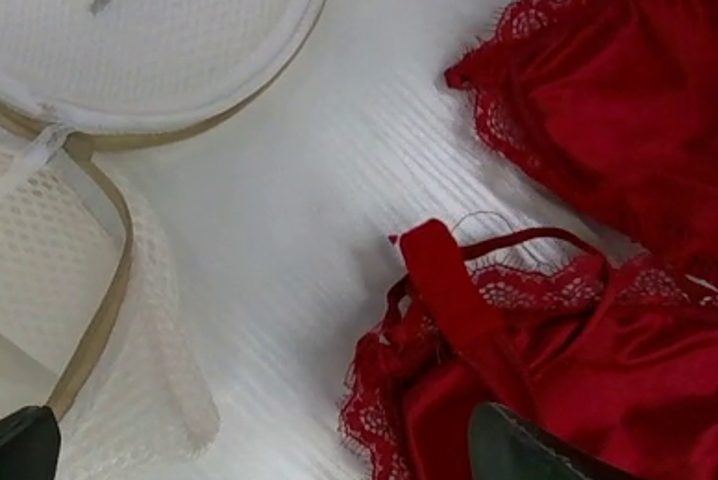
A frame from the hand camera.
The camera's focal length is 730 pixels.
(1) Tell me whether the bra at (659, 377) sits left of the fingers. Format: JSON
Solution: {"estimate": false}
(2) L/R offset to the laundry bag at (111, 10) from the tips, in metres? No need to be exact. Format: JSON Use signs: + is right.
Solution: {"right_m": -0.05}
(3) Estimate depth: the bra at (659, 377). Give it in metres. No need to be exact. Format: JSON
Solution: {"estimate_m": 0.26}
